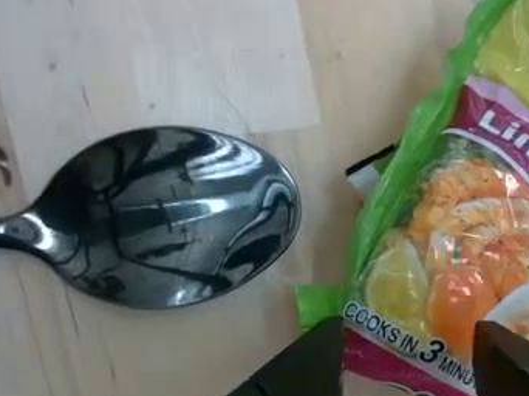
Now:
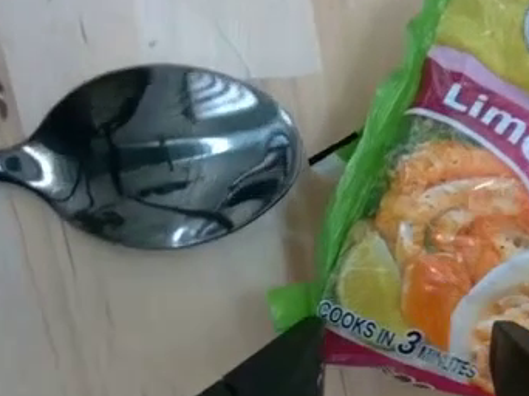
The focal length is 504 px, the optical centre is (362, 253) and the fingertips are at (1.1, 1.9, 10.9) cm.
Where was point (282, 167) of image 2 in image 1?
[283, 223]
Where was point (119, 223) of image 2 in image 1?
[120, 286]
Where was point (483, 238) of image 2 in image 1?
[510, 257]
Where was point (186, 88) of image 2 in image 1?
[184, 150]
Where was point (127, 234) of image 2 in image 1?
[128, 295]
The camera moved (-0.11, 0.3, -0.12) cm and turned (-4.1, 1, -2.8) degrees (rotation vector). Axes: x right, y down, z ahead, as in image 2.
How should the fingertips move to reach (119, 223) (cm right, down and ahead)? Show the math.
In image 1: (120, 286)
Lens distortion: small
With the camera's turn undone = (120, 286) rotated by (4.1, -1, 2.8) degrees = (109, 238)
Disparity in y = 238 − 223 = 15 px
Pixels from centre = 238 − 253 = -15 px
Depth = (focal length × move down − pixels from centre × move ahead) / disparity = (504 × 0.3 − (-15) × (-0.12)) / 15 = (151.2 − 1.8) / 15 = 149.4 / 15 = 10.0 cm
Right of the camera = (x − centre x) × depth / focal length = (119 − 362) × 10.0 / 504 = -4.8 cm
Down from the camera = (y − centre y) × depth / focal length = (223 − 253) × 10.0 / 504 = -0.6 cm
Offset = (right, down, depth) − fingertips = (-4.8, -0.6, 10.0) − (1.1, 1.9, 10.9) = (-5.9, -2.5, -0.9) cm
Is that point where the fingertips would close? no
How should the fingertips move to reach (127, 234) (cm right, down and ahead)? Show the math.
In image 1: (128, 295)
Lens distortion: small, but the point shifts too little to triangulate reliably
Estimated depth ≈ 10.6 cm
Right of the camera = (x − centre x) × depth / focal length = (127 − 362) × 10.6 / 504 = -4.9 cm
Down from the camera = (y − centre y) × depth / focal length = (234 − 253) × 10.6 / 504 = -0.4 cm
Offset = (right, down, depth) − fingertips = (-4.9, -0.4, 10.6) − (1.1, 1.9, 10.9) = (-6.0, -2.3, -0.3) cm
Is that point where the fingertips would close? no
